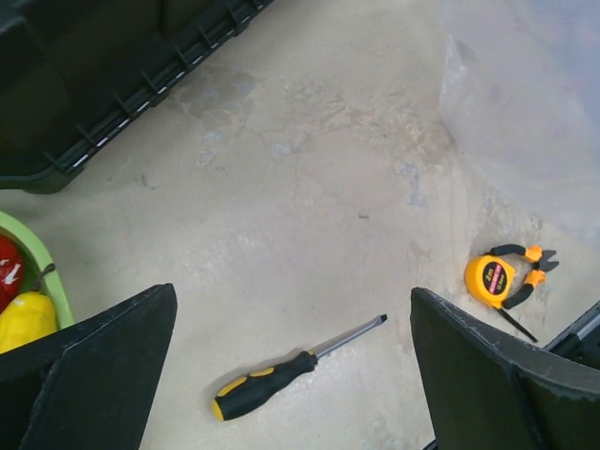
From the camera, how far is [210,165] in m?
0.405

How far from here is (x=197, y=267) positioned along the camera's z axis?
1.262 feet

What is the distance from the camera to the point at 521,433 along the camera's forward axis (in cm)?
7.0

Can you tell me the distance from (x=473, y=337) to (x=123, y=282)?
0.329 meters

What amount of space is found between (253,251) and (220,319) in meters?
0.071

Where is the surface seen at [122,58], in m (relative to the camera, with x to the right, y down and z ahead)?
(-0.109, -0.102, 0.256)

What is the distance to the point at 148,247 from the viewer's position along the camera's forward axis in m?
0.372

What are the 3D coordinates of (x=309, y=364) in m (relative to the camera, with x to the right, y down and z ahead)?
(0.009, 0.132, 0.389)

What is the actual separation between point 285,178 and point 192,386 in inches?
8.57

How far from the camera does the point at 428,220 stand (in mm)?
490

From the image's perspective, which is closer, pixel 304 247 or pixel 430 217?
pixel 304 247

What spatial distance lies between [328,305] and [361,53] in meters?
0.300

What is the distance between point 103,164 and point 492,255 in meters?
0.436

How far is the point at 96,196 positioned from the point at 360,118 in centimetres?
29.0

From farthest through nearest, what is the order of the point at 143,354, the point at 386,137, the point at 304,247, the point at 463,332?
the point at 386,137 > the point at 304,247 > the point at 143,354 > the point at 463,332

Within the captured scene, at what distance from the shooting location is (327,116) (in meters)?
0.462

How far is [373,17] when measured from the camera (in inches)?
20.04

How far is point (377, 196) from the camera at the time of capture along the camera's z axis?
0.469 m

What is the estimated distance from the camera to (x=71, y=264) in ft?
1.142

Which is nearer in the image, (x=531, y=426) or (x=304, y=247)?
(x=531, y=426)

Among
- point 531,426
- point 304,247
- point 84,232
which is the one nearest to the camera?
point 531,426

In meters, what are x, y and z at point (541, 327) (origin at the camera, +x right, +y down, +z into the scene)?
(0.318, 0.135, 0.530)

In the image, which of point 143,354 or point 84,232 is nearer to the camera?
point 143,354
